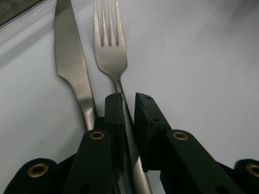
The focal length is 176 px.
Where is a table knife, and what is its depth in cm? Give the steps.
Position in the image: (70, 61)
Edges: (55, 69), (85, 62)
Apparent size = √((85 - 55)² + (69 - 62)²) = 31 px
Physical size ≈ 2.1 cm
Depth = focal length · physical size / apparent size = 176 · 2.1 / 31 = 11.9 cm
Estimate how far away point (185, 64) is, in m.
0.138
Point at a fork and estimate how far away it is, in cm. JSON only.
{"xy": [110, 48], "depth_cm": 13.6}
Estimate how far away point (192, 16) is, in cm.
16.5
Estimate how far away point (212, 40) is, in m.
0.153
